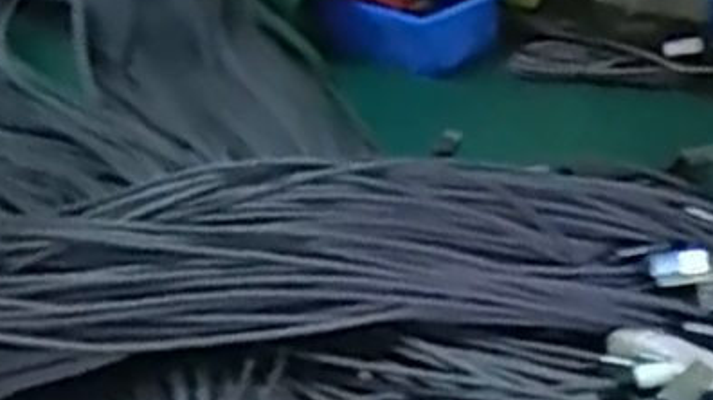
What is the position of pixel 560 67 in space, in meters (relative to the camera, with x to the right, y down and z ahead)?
(0.164, -0.106, 0.985)

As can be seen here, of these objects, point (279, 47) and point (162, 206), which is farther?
point (279, 47)

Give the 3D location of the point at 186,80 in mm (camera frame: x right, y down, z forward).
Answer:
(-138, -99, 1046)

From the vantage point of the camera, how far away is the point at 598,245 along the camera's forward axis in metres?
0.640

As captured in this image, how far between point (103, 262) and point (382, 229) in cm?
14.4

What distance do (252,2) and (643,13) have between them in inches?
12.70

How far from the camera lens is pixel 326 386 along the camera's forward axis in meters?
0.584

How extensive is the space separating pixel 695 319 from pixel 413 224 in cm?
15.4

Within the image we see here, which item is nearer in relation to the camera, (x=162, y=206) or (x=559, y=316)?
(x=559, y=316)

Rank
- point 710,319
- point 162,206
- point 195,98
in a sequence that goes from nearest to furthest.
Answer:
point 710,319
point 162,206
point 195,98

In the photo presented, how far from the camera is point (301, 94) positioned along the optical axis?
41.17 inches

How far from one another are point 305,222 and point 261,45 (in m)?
0.412

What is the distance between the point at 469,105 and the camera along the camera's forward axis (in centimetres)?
103.1

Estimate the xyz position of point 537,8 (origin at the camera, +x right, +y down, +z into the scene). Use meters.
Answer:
(0.165, -0.176, 1.125)

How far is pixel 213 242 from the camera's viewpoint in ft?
2.159

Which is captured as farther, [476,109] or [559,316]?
[476,109]

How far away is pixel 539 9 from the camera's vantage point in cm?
112.1

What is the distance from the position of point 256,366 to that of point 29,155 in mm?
381

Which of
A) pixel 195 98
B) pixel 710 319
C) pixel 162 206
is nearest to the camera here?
pixel 710 319

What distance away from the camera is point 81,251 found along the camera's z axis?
66.9cm

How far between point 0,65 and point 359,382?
1.957 ft

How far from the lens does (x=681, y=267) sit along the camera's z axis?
1.999 ft

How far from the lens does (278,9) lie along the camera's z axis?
1.047 metres
